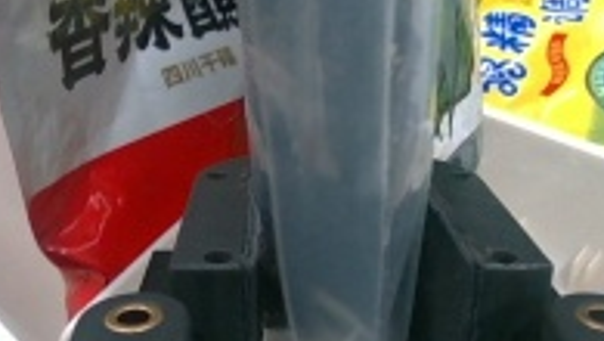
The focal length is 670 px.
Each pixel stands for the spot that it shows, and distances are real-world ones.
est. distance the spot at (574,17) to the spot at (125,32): 0.192 meters.
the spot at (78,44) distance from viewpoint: 0.164 meters.
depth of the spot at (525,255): 0.080 meters.
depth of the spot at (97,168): 0.173 meters.
